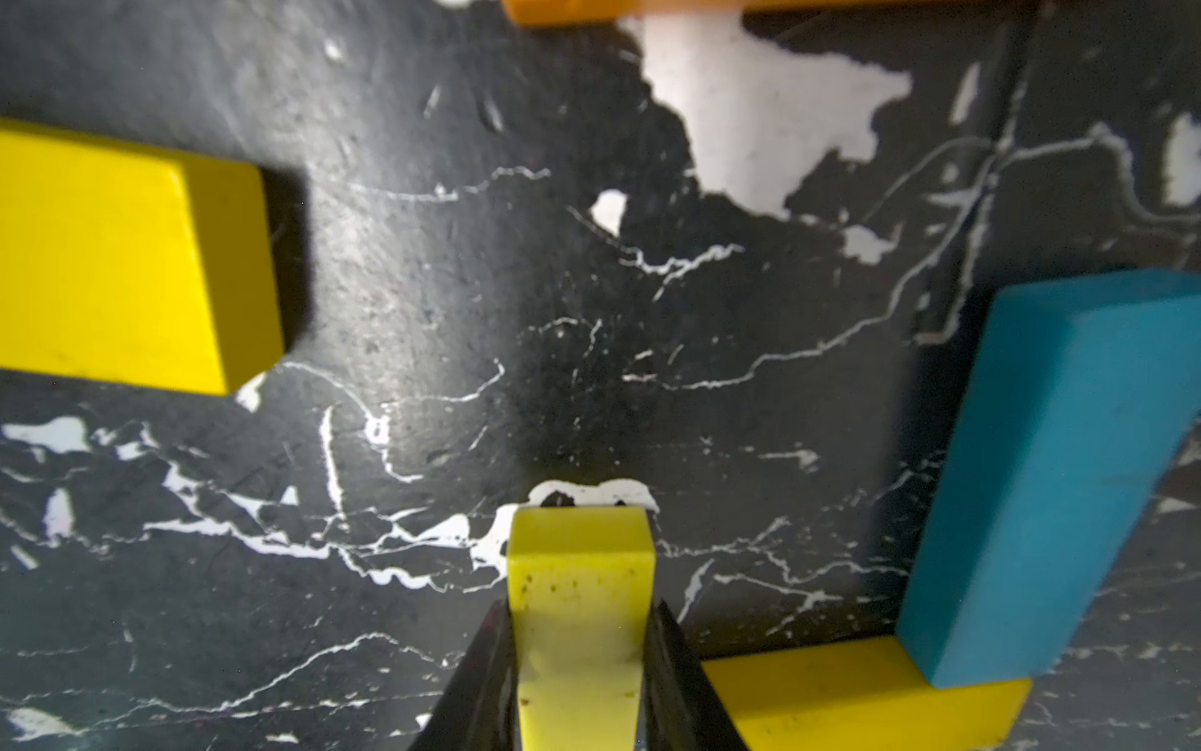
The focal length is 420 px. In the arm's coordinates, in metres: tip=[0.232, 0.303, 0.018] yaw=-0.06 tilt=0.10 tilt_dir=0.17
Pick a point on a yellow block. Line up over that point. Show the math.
Yellow block: pixel (135, 248)
Spot straight below the gripper: (586, 620)
Offset right in the image: about -0.057 m
Offset up in the image: about 0.078 m
Image right, in the arm's axes = (cos(yaw), sin(yaw)) = (cos(-0.06), sin(-0.06)) = (0.998, -0.060)
Image up, in the arm's axes = (-sin(yaw), cos(yaw)) = (0.060, 0.998)
Move = offset right * image right + offset up * image up = -0.057 * (0.998, -0.060) + 0.078 * (0.060, 0.998) = (-0.052, 0.081) m
Target = tip + move = (0.232, 0.303) + (-0.052, 0.081) = (0.180, 0.384) m
Length of the move = sqrt((-0.052)^2 + 0.081^2) = 0.096 m
Lined up before moving (within 0.02 m)? 0.096 >= 0.02, so no
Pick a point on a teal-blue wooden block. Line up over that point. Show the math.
Teal-blue wooden block: pixel (1073, 330)
Spot straight below the gripper: (586, 620)
Offset right in the image: about 0.072 m
Offset up in the image: about 0.065 m
Image right, in the arm's axes = (cos(yaw), sin(yaw)) = (cos(-0.06), sin(-0.06)) = (0.998, -0.060)
Image up, in the arm's axes = (-sin(yaw), cos(yaw)) = (0.060, 0.998)
Move = offset right * image right + offset up * image up = 0.072 * (0.998, -0.060) + 0.065 * (0.060, 0.998) = (0.076, 0.061) m
Target = tip + move = (0.232, 0.303) + (0.076, 0.061) = (0.308, 0.364) m
Length of the move = sqrt(0.076^2 + 0.061^2) = 0.097 m
Lined up before moving (within 0.02 m)? 0.097 >= 0.02, so no
